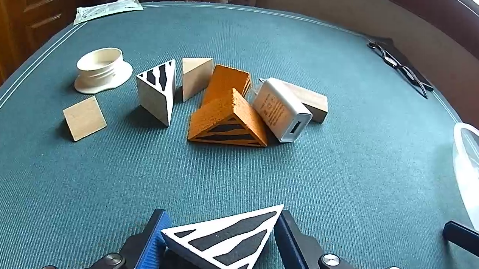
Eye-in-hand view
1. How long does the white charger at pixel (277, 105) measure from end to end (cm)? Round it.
Approximately 5cm.
